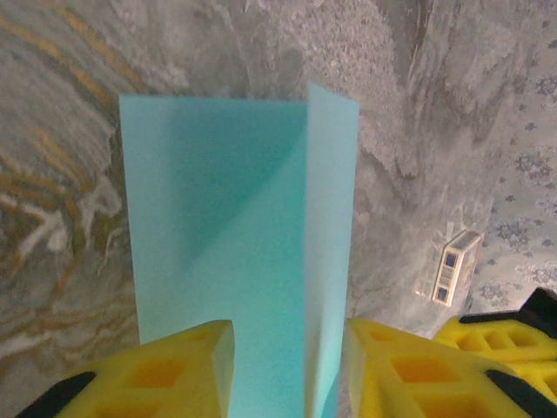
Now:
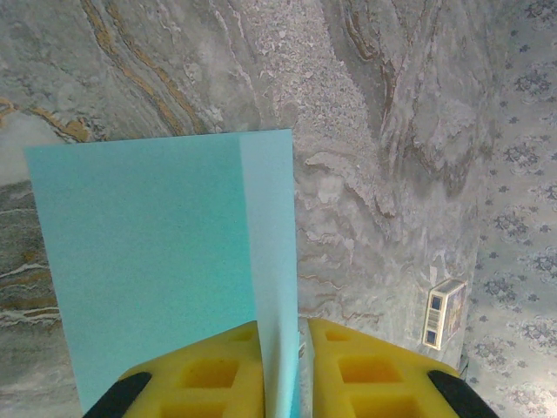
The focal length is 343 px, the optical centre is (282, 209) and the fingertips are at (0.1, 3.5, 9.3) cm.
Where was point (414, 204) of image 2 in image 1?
[438, 158]
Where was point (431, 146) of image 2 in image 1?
[463, 87]
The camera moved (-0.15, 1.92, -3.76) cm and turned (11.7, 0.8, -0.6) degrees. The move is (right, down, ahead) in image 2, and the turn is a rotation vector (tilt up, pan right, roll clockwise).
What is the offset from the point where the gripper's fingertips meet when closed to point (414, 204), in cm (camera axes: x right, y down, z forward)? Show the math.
Match in image 1: (438, 158)
Lens distortion: small
Without the rotation = (438, 158) rotated by (-11.7, -0.8, 0.6) degrees = (431, 230)
Shift in y = 230 - 204 = 26 px
Pixels from centre = 230 - 209 = 21 px
Depth = (focal length · move down - pixels from centre · move ahead) / shift = (343 · 1.92 - 21 · (-3.76)) / 26 = (658.56 - (-78.96)) / 26 = 737.52 / 26 = 28.4 cm
Right of the camera = (x - centre x) · depth / focal length = (414 - 282) · 28.4 / 343 = 10.9 cm
Down from the camera = (y - centre y) · depth / focal length = (204 - 209) · 28.4 / 343 = -0.4 cm
Offset = (right, down, depth) - fingertips = (10.9, -0.4, 28.4) - (0.1, 3.5, 9.3) = (10.8, -3.9, 19.1) cm
Would the fingertips close on that exact spot? no
